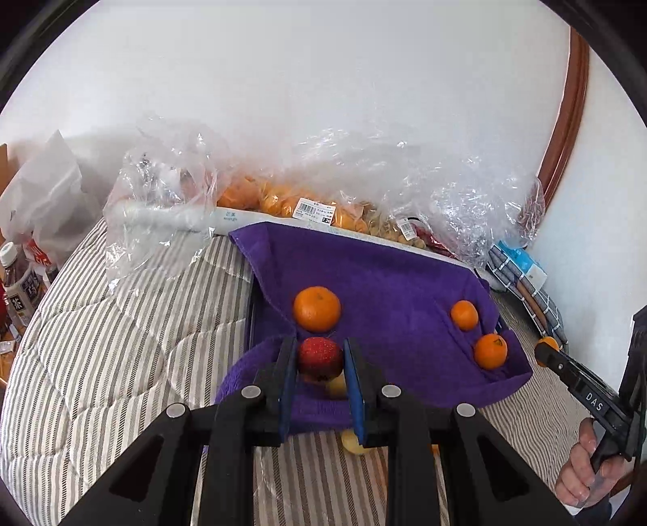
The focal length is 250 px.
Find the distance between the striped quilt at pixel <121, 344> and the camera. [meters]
0.151 metres

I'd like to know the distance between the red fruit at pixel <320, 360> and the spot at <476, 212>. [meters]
0.401 metres

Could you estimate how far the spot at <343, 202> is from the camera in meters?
0.374 metres

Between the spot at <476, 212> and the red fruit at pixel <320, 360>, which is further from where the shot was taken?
the spot at <476, 212>

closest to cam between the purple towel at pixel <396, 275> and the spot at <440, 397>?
the spot at <440, 397>

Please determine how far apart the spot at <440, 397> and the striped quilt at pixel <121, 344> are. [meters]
0.260 metres

